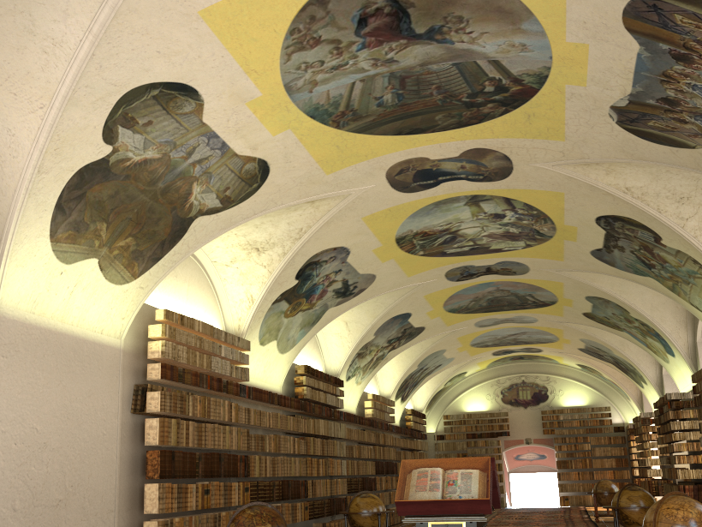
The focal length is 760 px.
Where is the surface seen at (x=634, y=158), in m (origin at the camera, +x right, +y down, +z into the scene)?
(4.71, -1.74, 12.78)

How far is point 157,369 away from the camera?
13.2 meters

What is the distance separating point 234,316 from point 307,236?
2741 millimetres

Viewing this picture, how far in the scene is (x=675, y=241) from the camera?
15314 millimetres

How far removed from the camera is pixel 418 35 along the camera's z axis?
1037 centimetres

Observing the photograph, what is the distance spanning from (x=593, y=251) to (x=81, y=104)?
1317 centimetres

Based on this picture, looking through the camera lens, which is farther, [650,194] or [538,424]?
[538,424]

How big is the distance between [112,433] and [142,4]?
273 inches

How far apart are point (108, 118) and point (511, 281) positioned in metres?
15.9

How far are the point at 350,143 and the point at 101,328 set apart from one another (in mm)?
5217

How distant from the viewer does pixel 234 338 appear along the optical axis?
16.2m

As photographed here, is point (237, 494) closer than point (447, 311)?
Yes

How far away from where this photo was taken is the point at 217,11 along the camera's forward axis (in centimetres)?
926

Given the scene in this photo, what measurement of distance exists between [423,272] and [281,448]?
254 inches

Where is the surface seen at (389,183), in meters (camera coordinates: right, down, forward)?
(0.77, -1.57, 15.17)

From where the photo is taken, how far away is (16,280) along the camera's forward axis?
1036 cm

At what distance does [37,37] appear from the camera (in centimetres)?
879

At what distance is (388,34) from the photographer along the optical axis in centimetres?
1032

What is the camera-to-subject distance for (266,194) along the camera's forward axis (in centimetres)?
1380

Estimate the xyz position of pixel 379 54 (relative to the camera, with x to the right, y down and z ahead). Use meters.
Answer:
(0.40, -2.91, 10.76)

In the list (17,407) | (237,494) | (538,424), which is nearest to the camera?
(17,407)

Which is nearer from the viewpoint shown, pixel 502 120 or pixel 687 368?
pixel 502 120

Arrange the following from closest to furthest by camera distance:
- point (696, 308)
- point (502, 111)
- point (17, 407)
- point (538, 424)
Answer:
point (17, 407), point (502, 111), point (696, 308), point (538, 424)
